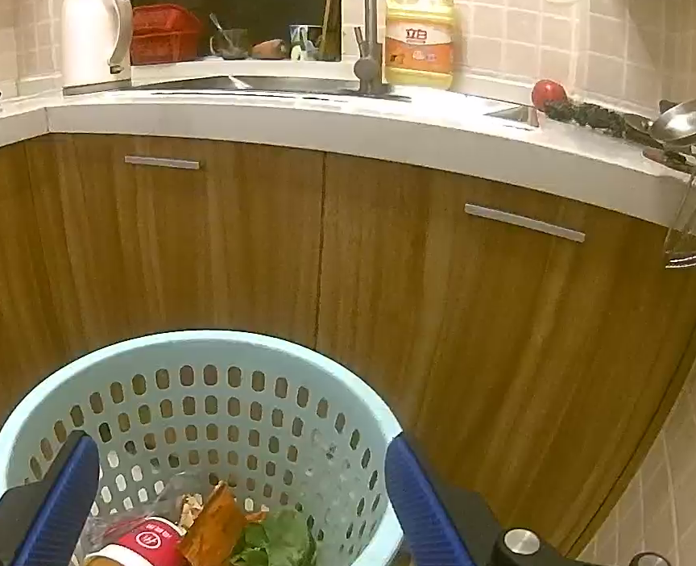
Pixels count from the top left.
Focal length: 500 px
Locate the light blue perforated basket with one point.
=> (128, 369)
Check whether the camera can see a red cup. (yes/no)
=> Yes.
